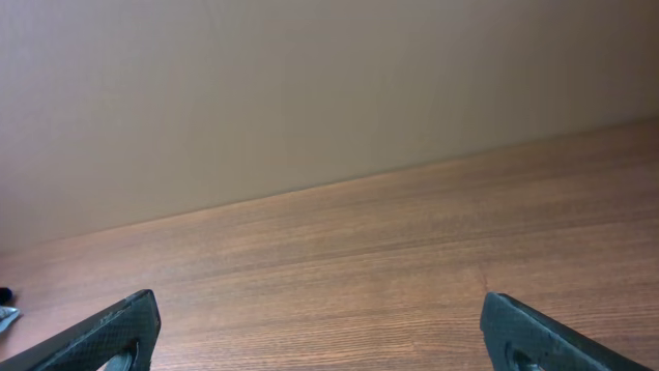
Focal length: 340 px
Looking through the camera, point <412, 158> is about 0.607 m away.
Looking through the camera, point <213, 291> is about 0.433 m away.
Measured from the camera, point <296, 256> is 0.457 m away.
distance from point <151, 182> to point <103, 133> is roughly 0.125 m
